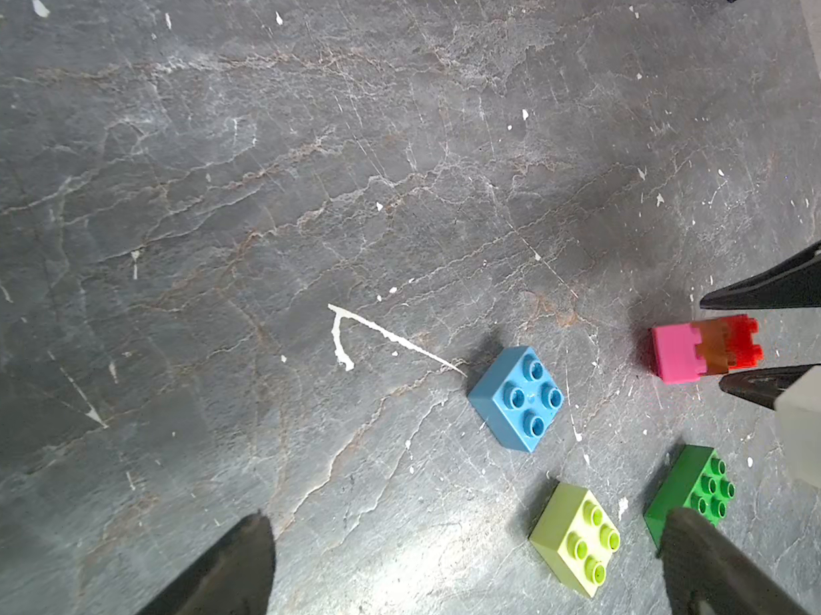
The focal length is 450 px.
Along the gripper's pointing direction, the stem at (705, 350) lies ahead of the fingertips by 16.5 cm.
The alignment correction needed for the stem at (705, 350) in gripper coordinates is 14.4 cm right and 6.6 cm down.
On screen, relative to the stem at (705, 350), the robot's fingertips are lower.
